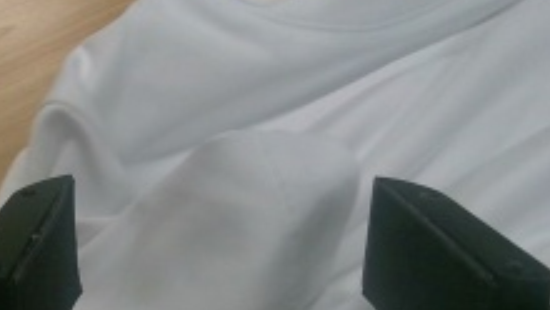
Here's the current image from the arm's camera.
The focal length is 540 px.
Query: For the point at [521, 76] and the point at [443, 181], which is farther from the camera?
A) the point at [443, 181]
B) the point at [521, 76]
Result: B)
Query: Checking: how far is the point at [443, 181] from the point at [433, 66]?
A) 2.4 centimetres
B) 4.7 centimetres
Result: B)
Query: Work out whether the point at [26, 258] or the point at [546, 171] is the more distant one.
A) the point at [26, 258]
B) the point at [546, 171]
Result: B)
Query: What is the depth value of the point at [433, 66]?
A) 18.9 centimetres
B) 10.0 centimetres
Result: A)
